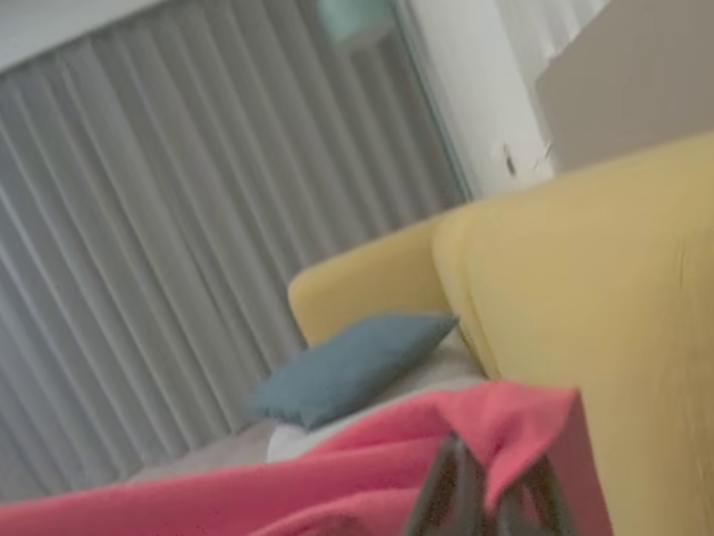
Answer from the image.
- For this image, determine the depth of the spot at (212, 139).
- 368.2 cm
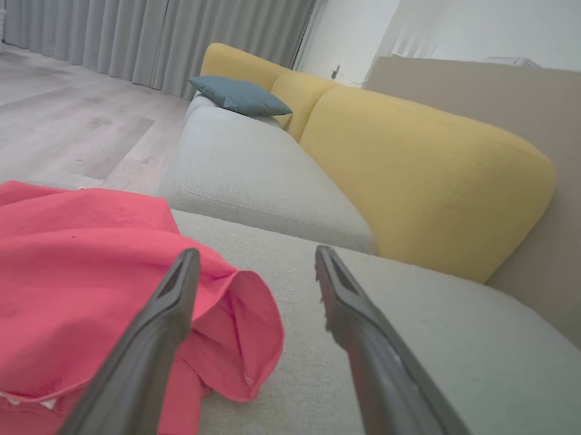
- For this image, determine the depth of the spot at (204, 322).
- 22.0 cm
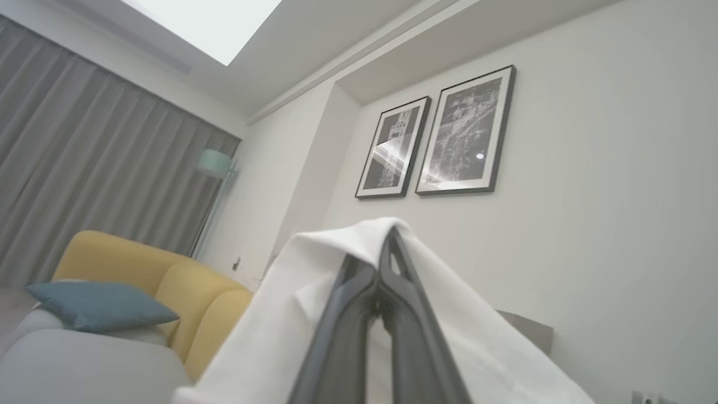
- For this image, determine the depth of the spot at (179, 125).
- 352.2 cm
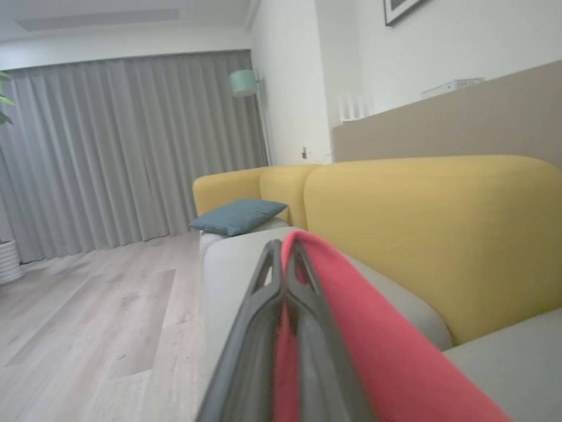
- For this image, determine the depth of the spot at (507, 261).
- 60.7 cm
